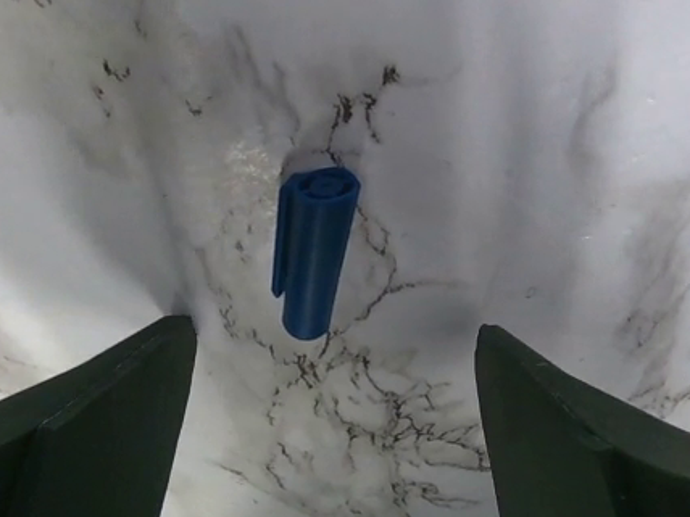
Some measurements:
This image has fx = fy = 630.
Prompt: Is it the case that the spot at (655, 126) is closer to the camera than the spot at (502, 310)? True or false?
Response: True.

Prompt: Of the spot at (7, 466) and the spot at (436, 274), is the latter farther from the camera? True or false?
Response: True.

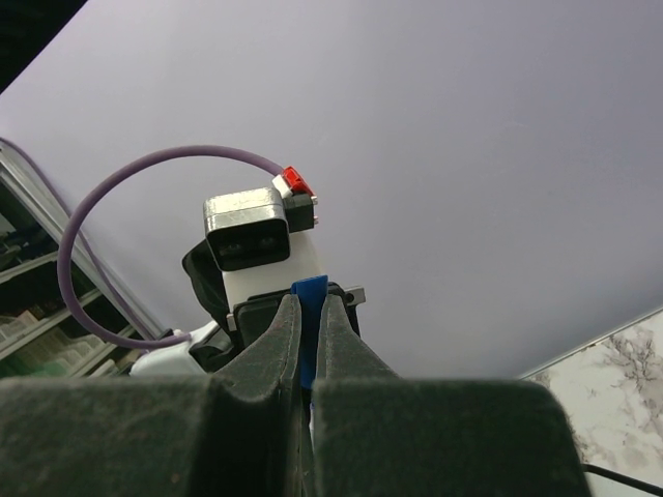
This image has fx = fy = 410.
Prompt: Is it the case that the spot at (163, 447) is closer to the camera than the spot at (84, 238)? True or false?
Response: True.

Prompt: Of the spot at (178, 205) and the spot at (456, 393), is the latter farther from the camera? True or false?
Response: False.

